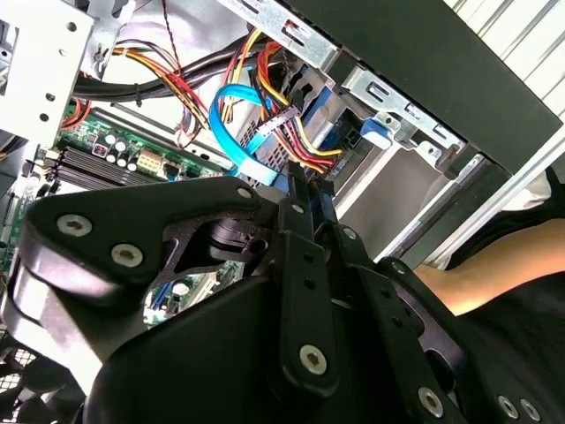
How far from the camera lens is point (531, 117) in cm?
18.2

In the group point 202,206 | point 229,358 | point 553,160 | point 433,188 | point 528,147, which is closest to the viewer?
point 229,358

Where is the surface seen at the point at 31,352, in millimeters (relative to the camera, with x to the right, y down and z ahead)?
(-248, 141, 342)

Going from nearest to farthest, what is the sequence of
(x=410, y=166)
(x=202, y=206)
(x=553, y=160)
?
(x=202, y=206) → (x=410, y=166) → (x=553, y=160)

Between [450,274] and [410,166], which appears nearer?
[410,166]

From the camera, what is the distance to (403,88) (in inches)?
6.29

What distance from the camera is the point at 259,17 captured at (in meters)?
0.136

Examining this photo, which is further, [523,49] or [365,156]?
[523,49]

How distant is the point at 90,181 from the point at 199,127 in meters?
0.112

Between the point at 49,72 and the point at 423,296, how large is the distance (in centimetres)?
16.3

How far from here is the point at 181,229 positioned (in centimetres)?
9.0

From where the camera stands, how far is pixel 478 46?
0.507 ft

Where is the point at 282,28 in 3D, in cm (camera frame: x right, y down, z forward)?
(0.0, -7.3, 13.9)

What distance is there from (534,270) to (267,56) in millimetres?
517

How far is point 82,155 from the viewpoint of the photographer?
0.999 ft

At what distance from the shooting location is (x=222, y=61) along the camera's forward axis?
23.8 cm

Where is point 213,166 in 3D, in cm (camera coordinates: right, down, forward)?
(-6.7, -4.3, 34.6)

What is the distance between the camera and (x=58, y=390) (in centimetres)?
32.6

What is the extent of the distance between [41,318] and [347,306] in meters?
0.072

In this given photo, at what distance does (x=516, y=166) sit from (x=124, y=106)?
29.8 cm

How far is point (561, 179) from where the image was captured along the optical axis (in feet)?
2.744

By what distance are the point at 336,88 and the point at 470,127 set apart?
77 millimetres
